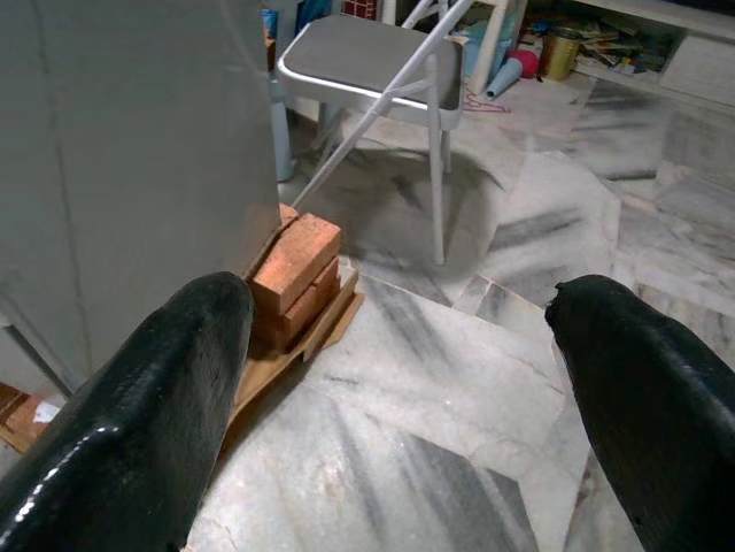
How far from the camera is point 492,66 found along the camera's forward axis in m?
1.74

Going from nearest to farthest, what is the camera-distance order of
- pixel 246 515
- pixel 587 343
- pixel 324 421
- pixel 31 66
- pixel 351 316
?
1. pixel 587 343
2. pixel 31 66
3. pixel 246 515
4. pixel 324 421
5. pixel 351 316

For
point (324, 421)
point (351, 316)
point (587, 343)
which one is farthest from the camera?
point (351, 316)

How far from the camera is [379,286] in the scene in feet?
3.53

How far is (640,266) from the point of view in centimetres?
120.6

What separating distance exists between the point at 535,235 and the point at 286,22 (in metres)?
0.82

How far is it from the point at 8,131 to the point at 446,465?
780 millimetres

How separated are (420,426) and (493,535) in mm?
212

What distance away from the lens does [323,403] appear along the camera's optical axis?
2.890 feet

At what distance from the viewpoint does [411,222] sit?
4.061ft

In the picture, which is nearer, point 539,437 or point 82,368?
point 82,368

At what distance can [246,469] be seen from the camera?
0.79 meters

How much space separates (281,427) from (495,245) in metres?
0.71

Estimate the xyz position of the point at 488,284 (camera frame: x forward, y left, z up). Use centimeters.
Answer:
(111.3, -29.0, -2.9)

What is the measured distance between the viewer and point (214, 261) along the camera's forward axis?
0.68 metres

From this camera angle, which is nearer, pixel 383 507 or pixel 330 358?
pixel 383 507

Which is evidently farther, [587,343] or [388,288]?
[388,288]

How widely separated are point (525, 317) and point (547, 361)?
4.54 inches

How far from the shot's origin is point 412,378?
92.9cm

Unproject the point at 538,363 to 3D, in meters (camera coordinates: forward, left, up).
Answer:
(0.977, -0.360, -0.194)

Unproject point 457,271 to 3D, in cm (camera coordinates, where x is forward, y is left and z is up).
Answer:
(113.2, -21.9, 0.1)

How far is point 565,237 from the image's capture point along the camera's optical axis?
1.25m

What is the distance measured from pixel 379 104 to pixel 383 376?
0.53 meters
